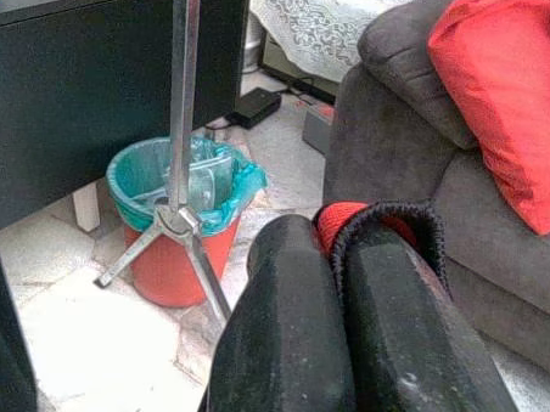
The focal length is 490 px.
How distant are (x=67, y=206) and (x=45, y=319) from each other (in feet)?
1.02

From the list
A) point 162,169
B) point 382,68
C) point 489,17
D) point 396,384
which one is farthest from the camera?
point 162,169

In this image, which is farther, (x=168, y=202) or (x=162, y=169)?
(x=162, y=169)

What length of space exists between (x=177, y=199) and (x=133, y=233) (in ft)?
0.71

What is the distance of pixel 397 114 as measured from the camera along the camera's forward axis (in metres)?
0.83

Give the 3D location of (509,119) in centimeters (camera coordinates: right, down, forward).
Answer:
(31.5, -11.6, 69.0)

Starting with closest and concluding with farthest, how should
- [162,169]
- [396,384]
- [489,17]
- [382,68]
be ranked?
[396,384] < [489,17] < [382,68] < [162,169]

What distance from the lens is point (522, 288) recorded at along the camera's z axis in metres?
0.80

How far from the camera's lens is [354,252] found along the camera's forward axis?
7.2 cm

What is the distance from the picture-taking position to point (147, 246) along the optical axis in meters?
0.84

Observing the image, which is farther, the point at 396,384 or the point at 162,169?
the point at 162,169

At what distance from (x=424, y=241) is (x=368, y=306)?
0.084 ft

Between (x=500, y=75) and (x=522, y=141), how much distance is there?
0.312 ft

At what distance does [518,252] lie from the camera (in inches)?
30.64

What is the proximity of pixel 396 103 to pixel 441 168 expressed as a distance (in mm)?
128

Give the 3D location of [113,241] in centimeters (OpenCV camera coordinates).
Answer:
(-34.4, 7.5, 103.5)

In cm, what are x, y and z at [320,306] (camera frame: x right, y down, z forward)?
(0.6, 1.3, 6.1)

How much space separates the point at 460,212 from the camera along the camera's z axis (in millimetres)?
812

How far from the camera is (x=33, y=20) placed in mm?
679

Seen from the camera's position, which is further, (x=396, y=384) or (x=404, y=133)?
(x=404, y=133)

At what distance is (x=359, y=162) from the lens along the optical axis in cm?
90.7

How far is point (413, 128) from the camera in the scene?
821 millimetres
